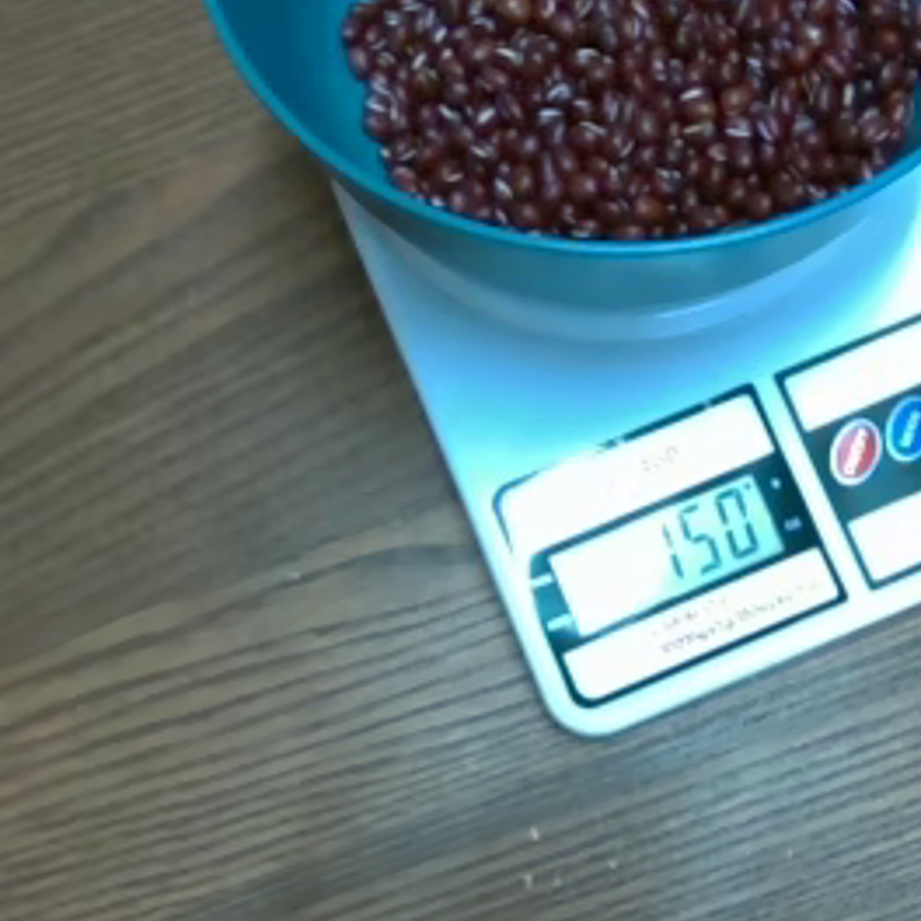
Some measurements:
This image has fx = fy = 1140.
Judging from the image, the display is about 2.0 inches long.
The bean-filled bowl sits 9.7 inches from the camera.
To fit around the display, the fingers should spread 0.8 inches.
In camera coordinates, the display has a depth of 10.5 inches.
